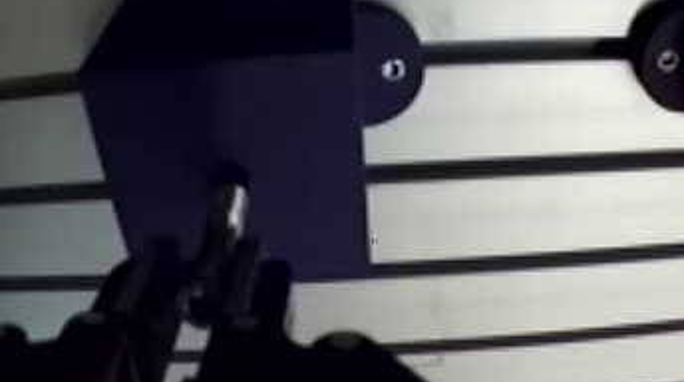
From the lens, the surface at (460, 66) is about 10.5 inches away.
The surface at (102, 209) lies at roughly 12.1 inches from the camera.
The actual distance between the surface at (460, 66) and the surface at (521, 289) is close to 4.5 inches.
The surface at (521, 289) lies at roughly 13.0 inches from the camera.
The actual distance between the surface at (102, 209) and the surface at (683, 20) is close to 9.4 inches.
